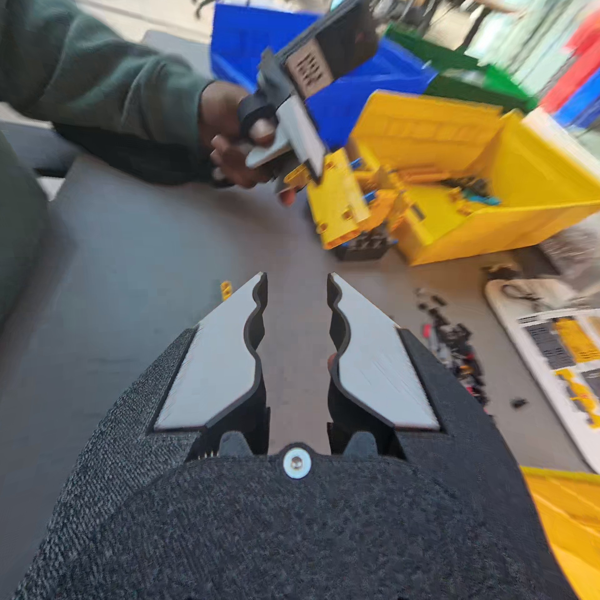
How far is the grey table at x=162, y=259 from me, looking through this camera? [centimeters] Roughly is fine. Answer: 24 cm
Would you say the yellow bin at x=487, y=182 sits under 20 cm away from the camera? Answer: no
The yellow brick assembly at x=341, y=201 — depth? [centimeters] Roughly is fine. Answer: 16 cm
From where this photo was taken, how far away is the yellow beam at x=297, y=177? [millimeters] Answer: 192 mm
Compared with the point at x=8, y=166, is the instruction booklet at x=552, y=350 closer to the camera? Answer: no
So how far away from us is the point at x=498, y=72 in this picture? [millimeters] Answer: 581 mm
